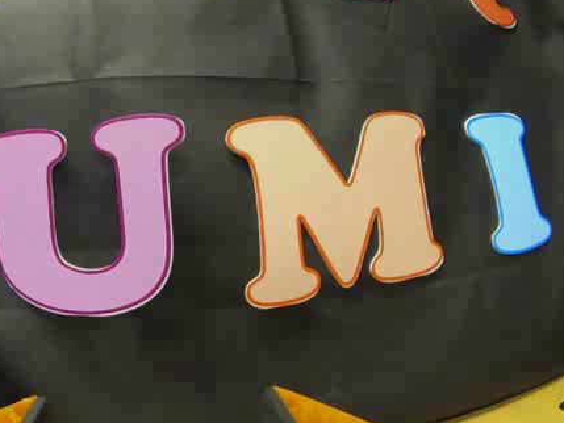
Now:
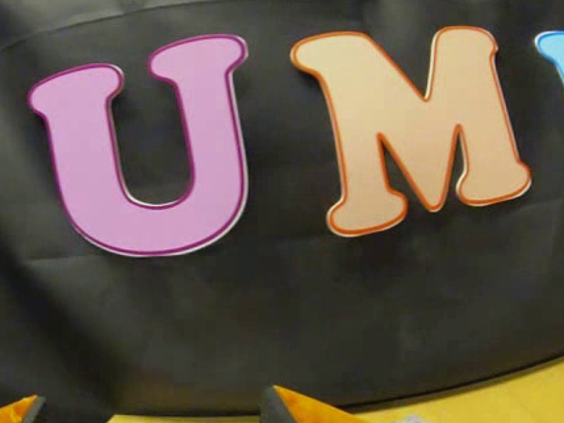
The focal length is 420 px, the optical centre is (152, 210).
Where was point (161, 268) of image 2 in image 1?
[87, 326]
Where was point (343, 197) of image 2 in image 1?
[261, 273]
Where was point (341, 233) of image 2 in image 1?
[256, 305]
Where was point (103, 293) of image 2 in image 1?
[30, 344]
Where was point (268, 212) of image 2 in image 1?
[191, 281]
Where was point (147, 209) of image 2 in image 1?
[78, 272]
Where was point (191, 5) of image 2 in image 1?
[139, 79]
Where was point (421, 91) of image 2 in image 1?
[344, 176]
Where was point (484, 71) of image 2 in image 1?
[409, 156]
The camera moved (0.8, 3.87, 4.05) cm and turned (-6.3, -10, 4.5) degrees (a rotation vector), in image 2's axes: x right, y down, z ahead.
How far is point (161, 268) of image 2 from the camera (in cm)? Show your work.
In image 1: (87, 326)
Lens distortion: too large to triangulate
Depth: about 57.9 cm
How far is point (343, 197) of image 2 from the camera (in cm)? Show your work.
In image 1: (261, 273)
Lens distortion: too large to triangulate
Depth: about 52.2 cm
